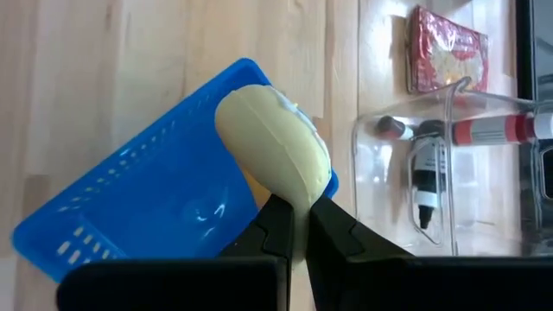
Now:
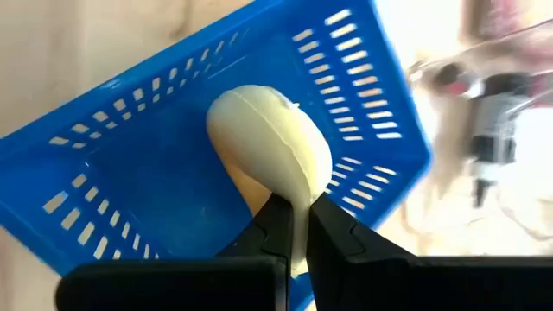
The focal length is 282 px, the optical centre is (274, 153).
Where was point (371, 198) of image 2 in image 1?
hidden
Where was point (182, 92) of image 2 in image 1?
[178, 151]
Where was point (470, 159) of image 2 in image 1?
[413, 189]
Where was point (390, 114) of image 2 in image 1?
hidden
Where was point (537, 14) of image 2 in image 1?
[454, 74]
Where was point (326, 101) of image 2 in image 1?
hidden
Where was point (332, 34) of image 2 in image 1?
hidden
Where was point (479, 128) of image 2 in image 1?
[417, 164]
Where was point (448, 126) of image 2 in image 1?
[391, 164]
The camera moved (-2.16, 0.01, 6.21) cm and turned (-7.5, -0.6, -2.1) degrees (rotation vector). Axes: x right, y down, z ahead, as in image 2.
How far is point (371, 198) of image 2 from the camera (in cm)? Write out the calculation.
Same point in image 1: hidden, so can't triangulate
Depth by eye ≈ 15.2 cm
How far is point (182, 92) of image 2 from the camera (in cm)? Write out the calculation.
Same point in image 1: (178, 151)
Lens distortion: small
Corrected for the turn = (178, 151) rotated by (7.5, 0.6, 2.1) degrees = (181, 110)
Disparity in y = 110 − 92 = 18 px
Pixels from centre = 110 − 153 = -43 px
Depth = (focal length × move down − pixels from centre × move ahead) / disparity = (282 × 0.01 − (-43) × 6.21) / 18 = (2.82 − (-267.03)) / 18 = 269.85 / 18 = 15.0 cm
